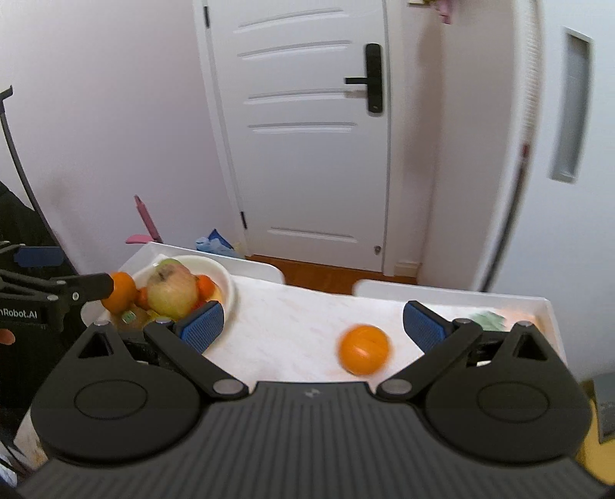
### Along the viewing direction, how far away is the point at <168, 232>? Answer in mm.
1103 mm

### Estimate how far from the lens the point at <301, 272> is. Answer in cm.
156.3 cm

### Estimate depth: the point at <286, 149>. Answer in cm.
124.0 cm

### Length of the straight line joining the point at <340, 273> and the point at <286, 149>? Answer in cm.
70.6 cm

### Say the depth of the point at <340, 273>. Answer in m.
1.534 m

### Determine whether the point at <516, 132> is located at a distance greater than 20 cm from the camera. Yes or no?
yes

